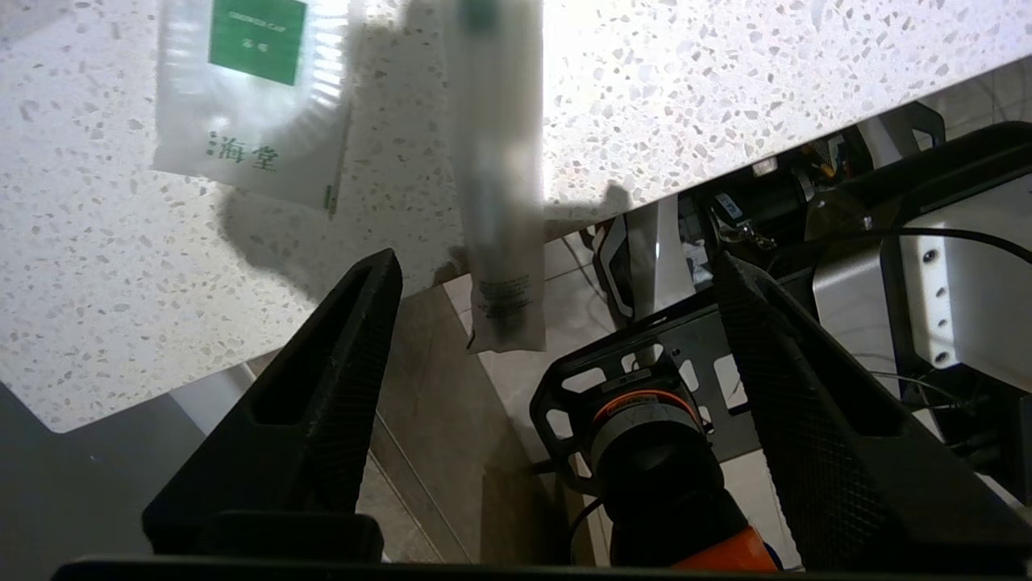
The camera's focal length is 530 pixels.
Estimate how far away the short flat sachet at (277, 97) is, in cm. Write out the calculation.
Real span ≈ 6.6 cm
Edges: (157, 81), (348, 107)
Span in pixels = √((348 - 157)² + (107 - 81)²) = 193 px
Distance from the camera = focal length × real span / span in pixels = 530 × 6.6 / 193 = 18.1 cm
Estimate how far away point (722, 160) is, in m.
0.218
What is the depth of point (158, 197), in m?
0.213
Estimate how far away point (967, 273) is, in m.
0.375
